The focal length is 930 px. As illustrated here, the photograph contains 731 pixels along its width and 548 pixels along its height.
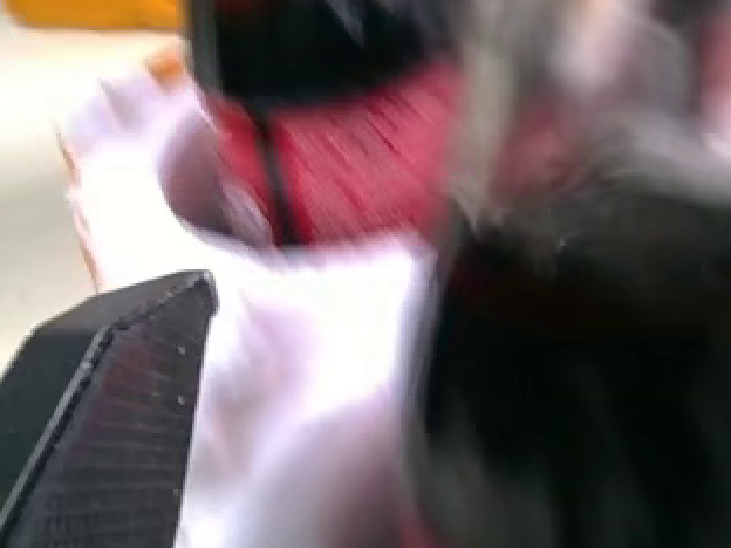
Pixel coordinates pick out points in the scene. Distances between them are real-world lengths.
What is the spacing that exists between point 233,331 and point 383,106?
4.2cm

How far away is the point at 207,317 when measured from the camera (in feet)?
0.32

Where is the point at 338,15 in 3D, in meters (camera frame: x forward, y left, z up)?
(0.138, 0.004, 0.039)

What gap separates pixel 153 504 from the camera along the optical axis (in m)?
0.08

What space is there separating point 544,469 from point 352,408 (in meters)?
0.05

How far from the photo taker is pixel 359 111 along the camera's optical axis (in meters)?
0.14

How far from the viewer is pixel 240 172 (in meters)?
0.15

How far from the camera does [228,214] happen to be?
6.22 inches

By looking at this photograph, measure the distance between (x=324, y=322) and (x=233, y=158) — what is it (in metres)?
0.04

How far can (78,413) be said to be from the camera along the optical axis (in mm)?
67

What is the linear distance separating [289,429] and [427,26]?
0.07 m

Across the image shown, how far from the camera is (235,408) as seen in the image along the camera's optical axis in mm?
116

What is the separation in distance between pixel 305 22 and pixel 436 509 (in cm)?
8.4

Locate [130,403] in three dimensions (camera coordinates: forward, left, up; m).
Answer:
(0.077, 0.019, -0.011)

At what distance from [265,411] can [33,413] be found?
52mm

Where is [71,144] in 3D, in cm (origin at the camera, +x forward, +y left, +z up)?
(17.3, 5.5, 2.4)

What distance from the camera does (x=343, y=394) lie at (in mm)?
118

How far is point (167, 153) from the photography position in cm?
17.1
